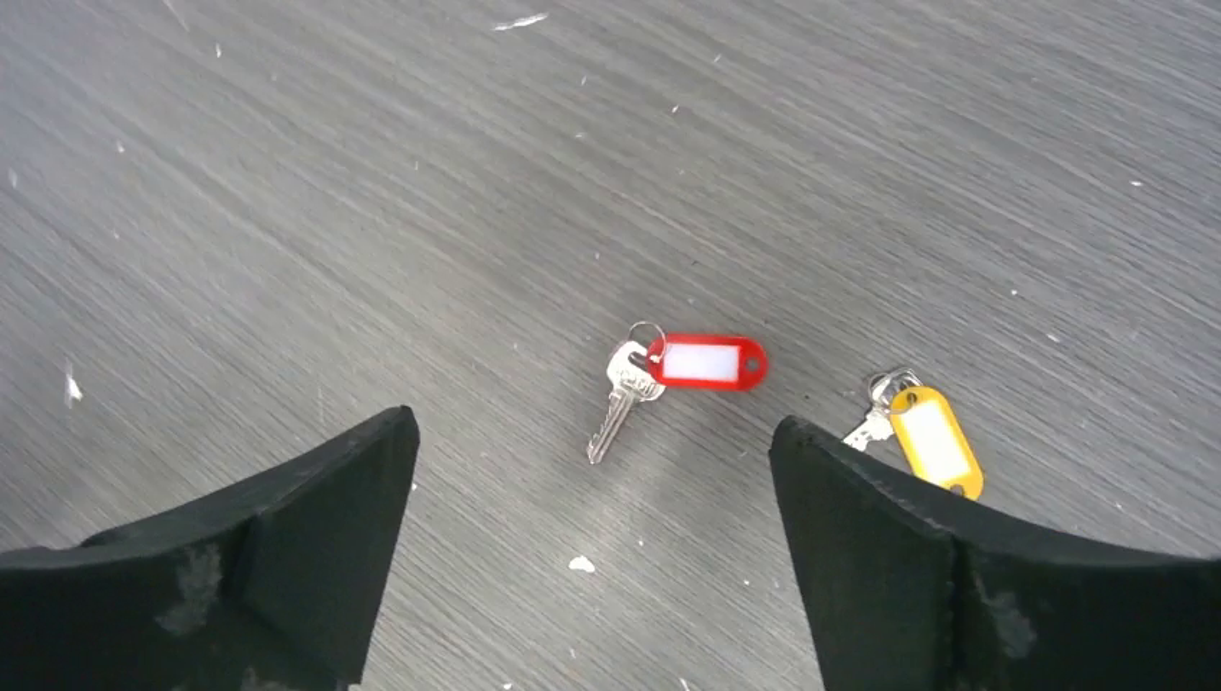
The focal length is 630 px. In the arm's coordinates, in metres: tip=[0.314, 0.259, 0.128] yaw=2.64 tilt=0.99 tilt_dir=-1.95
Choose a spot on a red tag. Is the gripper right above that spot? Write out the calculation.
Red tag: pixel (697, 360)
Going straight down, the gripper lands at: (645, 425)
Gap right in the image ≈ 0.022 m
Gap up in the image ≈ 0.026 m
Image right, in the arm's axes = (cos(yaw), sin(yaw)) = (cos(2.64), sin(2.64)) = (-0.877, 0.481)
Image up, in the arm's axes = (-sin(yaw), cos(yaw)) = (-0.481, -0.877)
Move = gap right × image right + gap up × image up = 0.022 × (-0.877, 0.481) + 0.026 × (-0.481, -0.877) = (-0.032, -0.012) m
Goal = tip + move = (0.314, 0.259) + (-0.032, -0.012) = (0.282, 0.247) m
Distance to move = √((-0.032)² + (-0.012)²) = 0.034 m
Lined up (within 0.02 m)? 0.034 ≥ 0.02, so no
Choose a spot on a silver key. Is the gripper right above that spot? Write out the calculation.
Silver key: pixel (638, 389)
Going straight down, the gripper lands at: (645, 425)
Gap right in the image ≈ -0.003 m
Gap up in the image ≈ 0.016 m
Image right, in the arm's axes = (cos(yaw), sin(yaw)) = (cos(2.64), sin(2.64)) = (-0.877, 0.481)
Image up, in the arm's axes = (-sin(yaw), cos(yaw)) = (-0.481, -0.877)
Move = gap right × image right + gap up × image up = -0.003 × (-0.877, 0.481) + 0.016 × (-0.481, -0.877) = (-0.005, -0.015) m
Goal = tip + move = (0.314, 0.259) + (-0.005, -0.015) = (0.309, 0.244) m
Distance to move = √((-0.005)² + (-0.015)²) = 0.016 m
Lined up (within 0.02 m)? 0.016 < 0.02, so yes
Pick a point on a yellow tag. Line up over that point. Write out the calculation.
Yellow tag: pixel (943, 461)
Going straight down, the gripper lands at: (645, 425)
Gap right in the image ≈ 0.114 m
Gap up in the image ≈ -0.014 m
Image right, in the arm's axes = (cos(yaw), sin(yaw)) = (cos(2.64), sin(2.64)) = (-0.877, 0.481)
Image up, in the arm's axes = (-sin(yaw), cos(yaw)) = (-0.481, -0.877)
Move = gap right × image right + gap up × image up = 0.114 × (-0.877, 0.481) + (-0.014) × (-0.481, -0.877) = (-0.093, 0.067) m
Goal = tip + move = (0.314, 0.259) + (-0.093, 0.067) = (0.221, 0.326) m
Distance to move = √((-0.093)² + 0.067²) = 0.115 m
Already lined up (within 0.02 m)? 0.115 ≥ 0.02, so no
